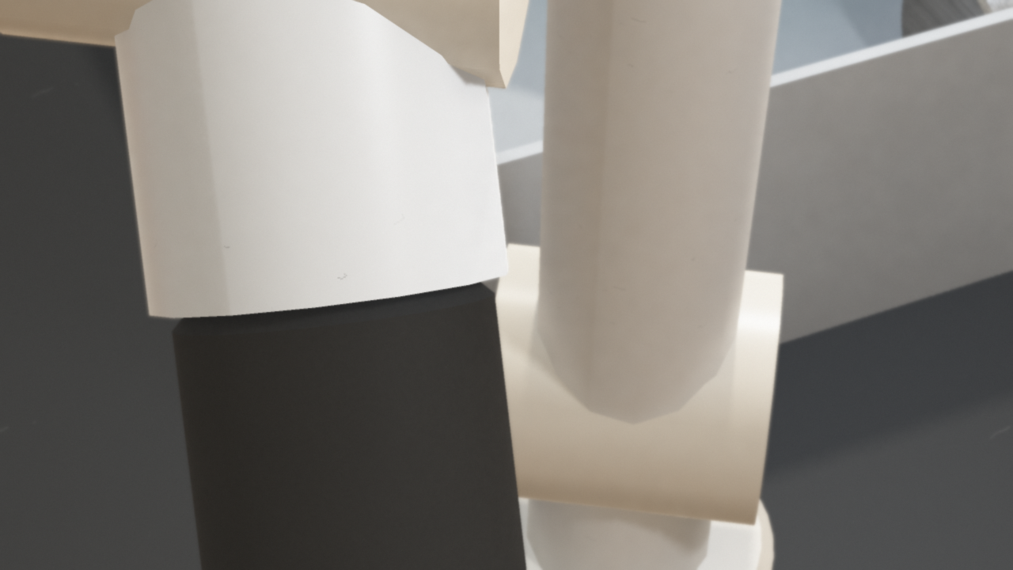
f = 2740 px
[request] Camera-to-point (769, 343) range? Tell me briefly.
[reply] Maybe 0.729 m.
[request] Let me know the depth of point (791, 39). Tell me briefly.
[reply] Its depth is about 1.013 m.
[request] depth of point (582, 186)
Tell me briefly.
[reply] The depth is 0.657 m.
[request] How far is point (117, 501) from me, looking through this camera? Tell me briefly.
[reply] 0.856 m, roughly.
[request] Please determine how far apart point (117, 501) and point (752, 60) are. Tell me briefly.
[reply] 0.317 m or so.
[request] how far away is point (818, 498) from the camera in this shot
Tell me briefly.
[reply] About 0.865 m.
[request] does point (779, 233) sit further than 2 m away from the lens
(Y/N)
[reply] N
